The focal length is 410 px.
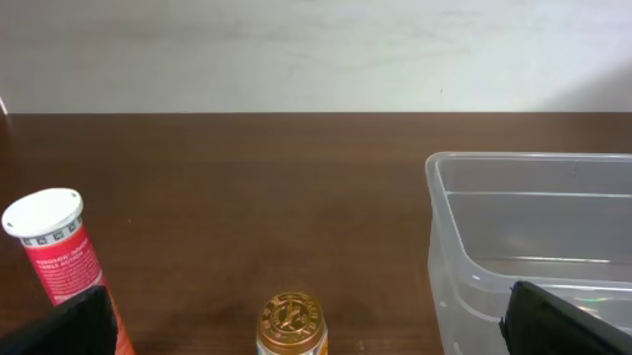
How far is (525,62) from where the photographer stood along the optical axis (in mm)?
582

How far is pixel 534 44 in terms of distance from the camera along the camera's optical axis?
567 millimetres

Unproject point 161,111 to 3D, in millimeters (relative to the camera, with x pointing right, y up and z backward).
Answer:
(-259, 111, -672)

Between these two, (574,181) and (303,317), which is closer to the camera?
(303,317)

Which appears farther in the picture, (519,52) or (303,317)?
(519,52)

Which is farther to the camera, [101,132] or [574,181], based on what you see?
[101,132]

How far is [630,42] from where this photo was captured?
1.822 ft

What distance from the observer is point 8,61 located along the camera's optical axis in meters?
0.644

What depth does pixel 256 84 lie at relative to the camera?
0.632 meters

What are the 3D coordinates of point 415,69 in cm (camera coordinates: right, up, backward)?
(14.9, 16.2, -59.9)

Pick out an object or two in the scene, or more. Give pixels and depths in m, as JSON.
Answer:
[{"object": "small gold-lidded jar", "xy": [291, 336], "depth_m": 0.236}]

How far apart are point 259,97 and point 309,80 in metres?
0.086

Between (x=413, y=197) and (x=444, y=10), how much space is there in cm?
28.7

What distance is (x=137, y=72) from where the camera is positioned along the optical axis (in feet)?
2.090

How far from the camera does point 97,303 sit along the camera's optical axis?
0.089 m

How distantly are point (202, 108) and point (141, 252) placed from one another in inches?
13.42

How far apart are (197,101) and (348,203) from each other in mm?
354

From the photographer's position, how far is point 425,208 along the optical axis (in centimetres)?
42.1
